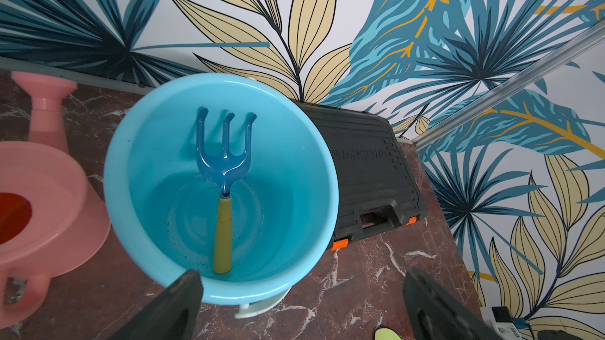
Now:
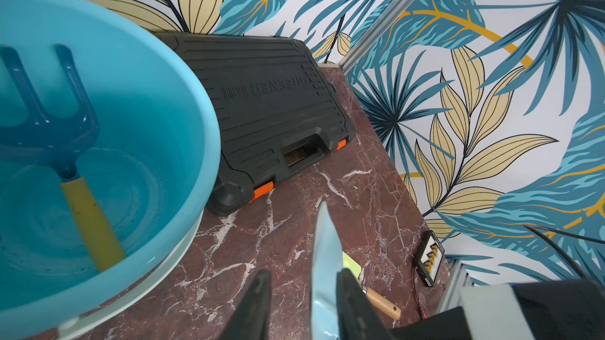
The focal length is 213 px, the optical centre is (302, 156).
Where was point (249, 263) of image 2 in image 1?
[311, 310]
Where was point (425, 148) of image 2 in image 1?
[504, 250]
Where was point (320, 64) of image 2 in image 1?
[397, 139]
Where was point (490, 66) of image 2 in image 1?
[596, 182]
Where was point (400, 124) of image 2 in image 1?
[474, 214]
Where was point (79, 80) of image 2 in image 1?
[250, 134]
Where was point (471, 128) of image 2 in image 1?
[568, 245]
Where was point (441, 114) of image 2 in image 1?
[527, 218]
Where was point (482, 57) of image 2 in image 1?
[585, 171]
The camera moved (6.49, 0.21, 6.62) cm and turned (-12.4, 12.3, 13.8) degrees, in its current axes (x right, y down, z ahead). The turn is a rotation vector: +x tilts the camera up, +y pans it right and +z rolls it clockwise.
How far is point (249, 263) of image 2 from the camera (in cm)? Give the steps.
Match in image 1: (311, 310)
Lens distortion: small, but non-square pixels can throw off triangulation
Depth by eye ~ 33.5 cm
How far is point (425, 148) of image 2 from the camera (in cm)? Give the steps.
Match in image 1: (504, 250)
Lens distortion: small
Without the rotation = (504, 250) rotated by (12.4, -12.3, -13.8) degrees = (433, 154)
Parallax in x = 433 - 425 = 8 px, too small to triangulate
Depth by eye ~ 68.0 cm
